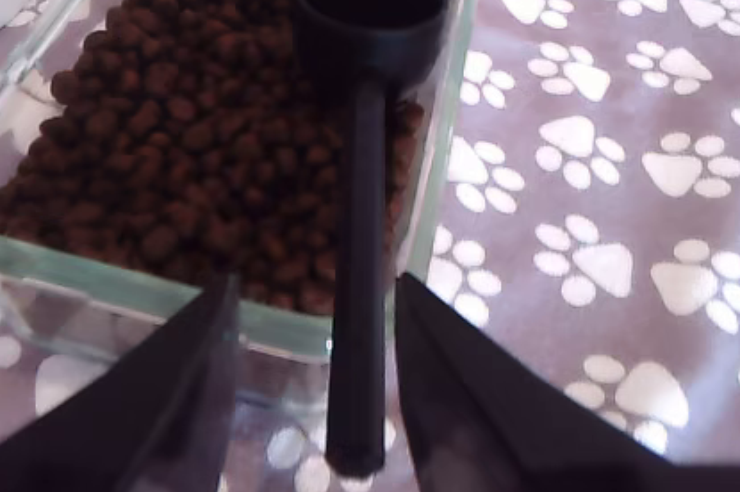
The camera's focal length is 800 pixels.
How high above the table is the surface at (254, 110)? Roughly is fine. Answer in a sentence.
Measured up from the table, the surface at (254, 110) is at 4 cm.
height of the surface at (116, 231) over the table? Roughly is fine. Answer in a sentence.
Relative to the table, the height of the surface at (116, 231) is 4 cm.
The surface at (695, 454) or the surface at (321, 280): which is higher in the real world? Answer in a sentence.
Of the surface at (695, 454) and the surface at (321, 280), the surface at (321, 280) is higher.
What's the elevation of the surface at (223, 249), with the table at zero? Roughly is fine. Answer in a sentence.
Relative to the table, the height of the surface at (223, 249) is 5 cm.
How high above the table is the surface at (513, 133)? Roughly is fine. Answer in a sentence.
Relative to the table, the height of the surface at (513, 133) is 0 cm.
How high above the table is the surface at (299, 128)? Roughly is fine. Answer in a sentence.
Measured up from the table, the surface at (299, 128) is at 4 cm.
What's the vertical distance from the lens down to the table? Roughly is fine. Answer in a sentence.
The lens's height over the table is 21 cm.
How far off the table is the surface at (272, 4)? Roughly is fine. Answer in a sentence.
Measured up from the table, the surface at (272, 4) is at 3 cm.
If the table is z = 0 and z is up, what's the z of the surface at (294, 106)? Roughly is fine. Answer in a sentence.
The surface at (294, 106) is 3 cm above the table.
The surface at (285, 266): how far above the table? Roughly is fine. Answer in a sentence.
Measured up from the table, the surface at (285, 266) is at 5 cm.
